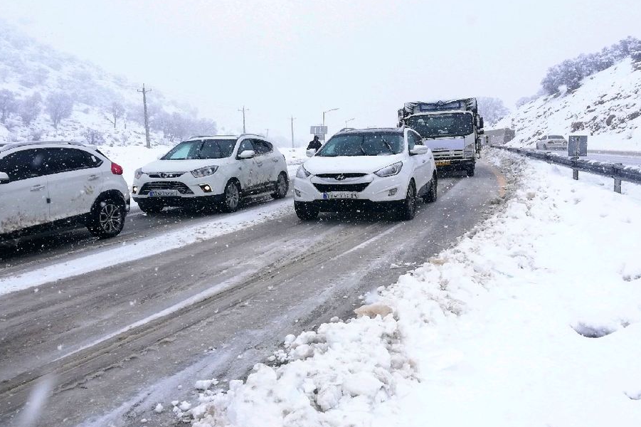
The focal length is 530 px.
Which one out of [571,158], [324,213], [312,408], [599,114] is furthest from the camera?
[599,114]

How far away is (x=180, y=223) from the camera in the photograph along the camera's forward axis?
1054 cm

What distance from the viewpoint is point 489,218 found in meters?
9.29

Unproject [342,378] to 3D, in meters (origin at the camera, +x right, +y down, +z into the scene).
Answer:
(0.13, 0.97, 3.14)

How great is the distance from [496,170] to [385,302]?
64.6ft

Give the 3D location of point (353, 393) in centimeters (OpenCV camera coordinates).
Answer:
(18, 102, 302)

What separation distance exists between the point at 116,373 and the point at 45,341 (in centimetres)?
103

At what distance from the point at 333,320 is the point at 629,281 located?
2.68m

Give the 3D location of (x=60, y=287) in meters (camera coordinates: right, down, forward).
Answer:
(-2.91, 0.83, 5.89)

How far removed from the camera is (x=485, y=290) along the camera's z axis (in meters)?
4.85

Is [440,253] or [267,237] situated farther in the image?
[267,237]

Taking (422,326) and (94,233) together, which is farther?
(94,233)

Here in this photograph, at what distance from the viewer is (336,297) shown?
17.3 ft

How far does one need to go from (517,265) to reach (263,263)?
3.03 metres

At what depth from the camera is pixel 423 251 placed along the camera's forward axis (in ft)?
23.6

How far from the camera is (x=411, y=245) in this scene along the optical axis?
7.63m

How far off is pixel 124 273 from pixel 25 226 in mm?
2364

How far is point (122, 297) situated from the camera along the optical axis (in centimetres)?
540

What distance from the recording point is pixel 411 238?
8.23 meters

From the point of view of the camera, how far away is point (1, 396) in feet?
11.1

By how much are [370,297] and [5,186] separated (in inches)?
221

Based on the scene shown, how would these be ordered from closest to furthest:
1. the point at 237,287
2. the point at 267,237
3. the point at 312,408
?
the point at 312,408, the point at 237,287, the point at 267,237

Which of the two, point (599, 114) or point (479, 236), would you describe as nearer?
point (479, 236)
